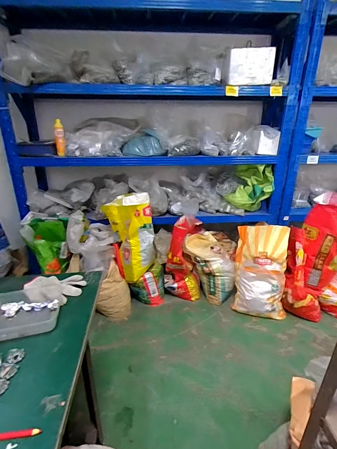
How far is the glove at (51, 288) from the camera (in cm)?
82.7
